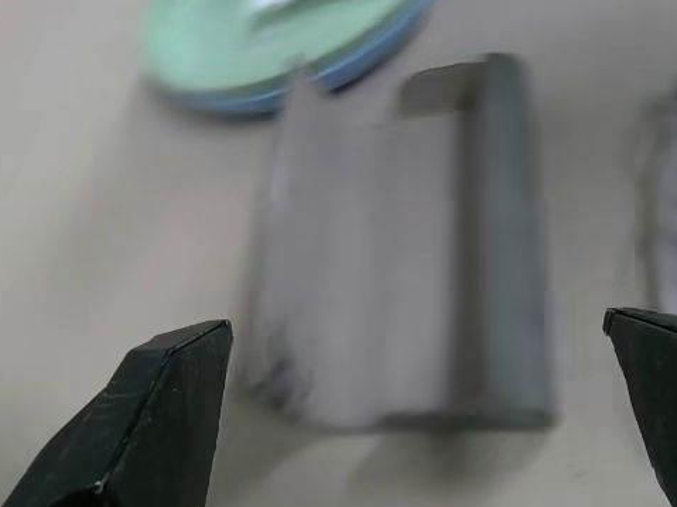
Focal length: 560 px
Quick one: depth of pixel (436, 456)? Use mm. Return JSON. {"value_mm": 182}
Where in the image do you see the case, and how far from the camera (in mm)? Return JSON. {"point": [392, 242], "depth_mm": 232}
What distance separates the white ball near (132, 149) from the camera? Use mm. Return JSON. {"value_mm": null}
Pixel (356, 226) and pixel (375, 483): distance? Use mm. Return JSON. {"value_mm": 105}
